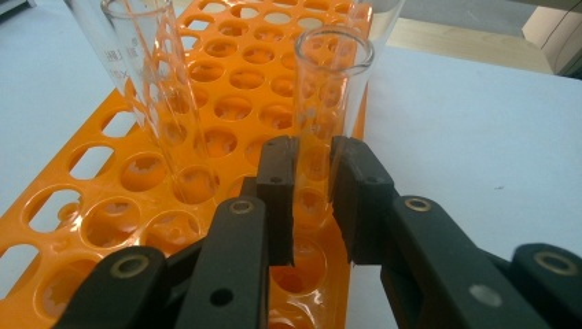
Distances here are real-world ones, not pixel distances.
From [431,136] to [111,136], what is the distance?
0.194m

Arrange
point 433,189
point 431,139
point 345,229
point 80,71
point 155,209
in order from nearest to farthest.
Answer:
1. point 345,229
2. point 155,209
3. point 433,189
4. point 431,139
5. point 80,71

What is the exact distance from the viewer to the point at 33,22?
26.5cm

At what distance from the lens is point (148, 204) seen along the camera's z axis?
11.0 centimetres

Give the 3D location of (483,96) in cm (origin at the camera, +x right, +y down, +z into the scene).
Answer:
(15.4, -5.4, 23.7)

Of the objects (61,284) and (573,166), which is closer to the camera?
(61,284)

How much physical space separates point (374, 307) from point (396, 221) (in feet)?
0.287

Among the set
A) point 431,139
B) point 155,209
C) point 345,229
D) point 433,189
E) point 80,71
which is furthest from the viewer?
point 80,71

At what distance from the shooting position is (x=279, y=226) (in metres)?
0.081

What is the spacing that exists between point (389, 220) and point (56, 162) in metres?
0.128

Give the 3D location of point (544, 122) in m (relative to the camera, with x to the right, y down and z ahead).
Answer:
(0.190, -0.031, 0.221)

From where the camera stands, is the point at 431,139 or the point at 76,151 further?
the point at 431,139

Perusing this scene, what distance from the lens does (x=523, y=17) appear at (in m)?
1.759

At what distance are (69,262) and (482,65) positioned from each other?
1.036ft

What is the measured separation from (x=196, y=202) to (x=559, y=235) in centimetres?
19.5

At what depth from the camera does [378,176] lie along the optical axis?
0.262ft

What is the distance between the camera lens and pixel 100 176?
117mm

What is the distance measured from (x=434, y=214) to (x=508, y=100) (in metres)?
0.225

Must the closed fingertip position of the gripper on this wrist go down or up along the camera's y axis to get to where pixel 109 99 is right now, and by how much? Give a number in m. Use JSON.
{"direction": "up", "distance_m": 0.038}

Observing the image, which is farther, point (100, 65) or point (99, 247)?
point (100, 65)

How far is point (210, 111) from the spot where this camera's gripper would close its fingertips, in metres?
0.063

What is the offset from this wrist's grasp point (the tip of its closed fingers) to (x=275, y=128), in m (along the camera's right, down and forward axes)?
(-0.016, -0.024, 0.028)

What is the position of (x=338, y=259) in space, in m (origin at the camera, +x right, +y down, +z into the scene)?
(0.014, 0.029, 0.089)

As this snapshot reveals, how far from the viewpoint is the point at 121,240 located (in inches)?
4.07

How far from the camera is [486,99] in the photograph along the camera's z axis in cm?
23.5

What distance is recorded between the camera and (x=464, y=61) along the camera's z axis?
0.264 m

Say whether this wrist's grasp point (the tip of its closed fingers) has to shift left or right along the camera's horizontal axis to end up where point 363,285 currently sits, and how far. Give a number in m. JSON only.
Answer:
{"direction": "right", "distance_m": 0.026}
